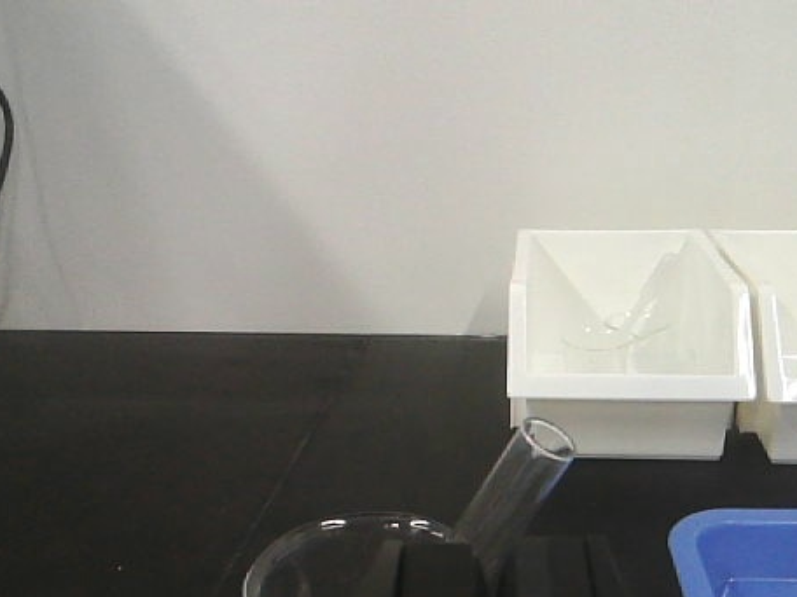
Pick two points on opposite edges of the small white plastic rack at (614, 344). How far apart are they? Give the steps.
Real size ~ 15.2 cm
Edges: (509, 344), (752, 344)
Size in the image = 752 - 509 = 243 px
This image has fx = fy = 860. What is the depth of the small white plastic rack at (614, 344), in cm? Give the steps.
Depth = focal length * real size / size in the image = 860 * 15.2 / 243 = 53.8 cm
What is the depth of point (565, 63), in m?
0.734
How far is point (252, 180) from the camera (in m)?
0.789
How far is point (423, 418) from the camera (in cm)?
64.3
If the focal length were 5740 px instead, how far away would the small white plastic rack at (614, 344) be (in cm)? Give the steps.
Depth = focal length * real size / size in the image = 5740 * 15.2 / 243 = 359.0 cm
